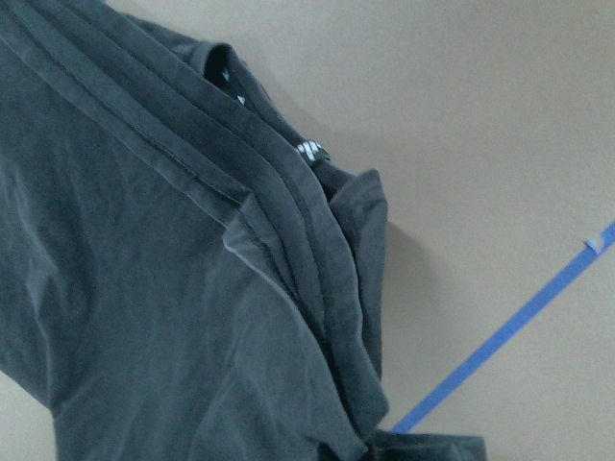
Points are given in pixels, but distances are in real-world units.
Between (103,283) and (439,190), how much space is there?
11.18 inches

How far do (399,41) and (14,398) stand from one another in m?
0.461

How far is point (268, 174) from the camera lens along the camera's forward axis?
1.080ft

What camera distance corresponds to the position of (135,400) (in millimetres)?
379

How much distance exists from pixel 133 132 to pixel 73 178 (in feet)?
0.232

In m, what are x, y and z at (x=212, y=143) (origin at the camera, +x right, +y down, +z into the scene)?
(-0.073, -0.065, 0.339)

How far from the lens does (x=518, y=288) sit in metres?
0.305

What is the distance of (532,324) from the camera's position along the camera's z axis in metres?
0.305

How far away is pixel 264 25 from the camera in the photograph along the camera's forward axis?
322 millimetres

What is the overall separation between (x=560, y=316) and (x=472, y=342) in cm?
6.0

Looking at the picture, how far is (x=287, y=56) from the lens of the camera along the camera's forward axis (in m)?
0.321

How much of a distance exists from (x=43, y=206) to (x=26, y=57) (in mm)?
125

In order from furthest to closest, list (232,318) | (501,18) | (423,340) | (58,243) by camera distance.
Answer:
(58,243), (232,318), (423,340), (501,18)

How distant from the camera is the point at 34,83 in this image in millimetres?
369

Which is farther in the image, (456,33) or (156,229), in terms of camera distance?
(156,229)

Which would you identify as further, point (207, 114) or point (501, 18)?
point (207, 114)

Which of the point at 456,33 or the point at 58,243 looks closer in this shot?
the point at 456,33

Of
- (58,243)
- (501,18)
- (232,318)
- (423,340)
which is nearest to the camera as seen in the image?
(501,18)

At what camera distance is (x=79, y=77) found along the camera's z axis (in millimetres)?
360

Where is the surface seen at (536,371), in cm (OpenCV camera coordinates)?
(15.9, 9.9, 30.9)

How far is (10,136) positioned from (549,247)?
1.425ft

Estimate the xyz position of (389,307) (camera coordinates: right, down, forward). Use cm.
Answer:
(6.0, 5.8, 32.7)

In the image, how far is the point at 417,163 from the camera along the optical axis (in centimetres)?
31.0
